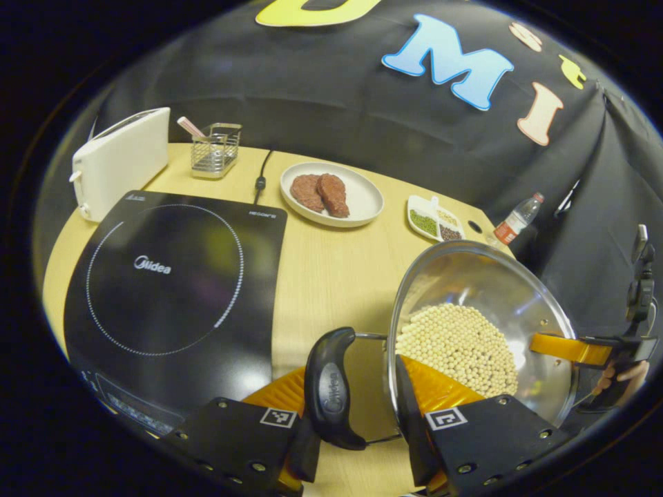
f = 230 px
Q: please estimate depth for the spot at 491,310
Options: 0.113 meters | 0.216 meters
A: 0.216 meters
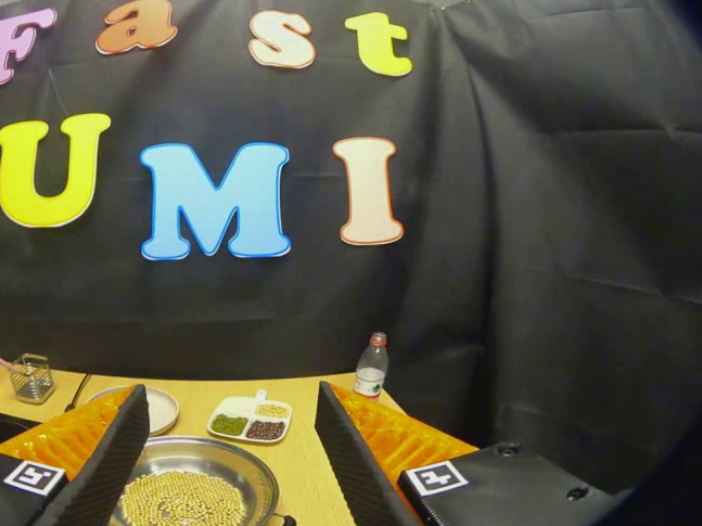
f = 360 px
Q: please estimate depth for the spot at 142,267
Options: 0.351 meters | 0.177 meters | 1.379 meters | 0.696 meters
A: 0.696 meters
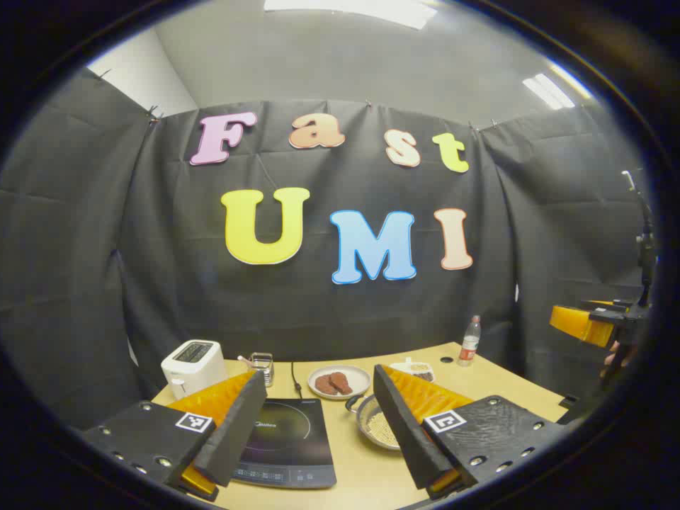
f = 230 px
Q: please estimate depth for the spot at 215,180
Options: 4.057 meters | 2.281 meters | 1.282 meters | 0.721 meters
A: 0.721 meters
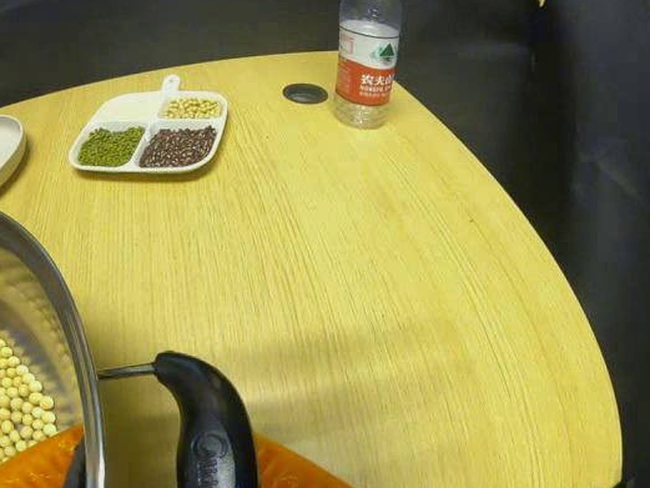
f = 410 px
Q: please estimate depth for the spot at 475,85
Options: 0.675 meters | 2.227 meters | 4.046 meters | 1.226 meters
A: 0.675 meters
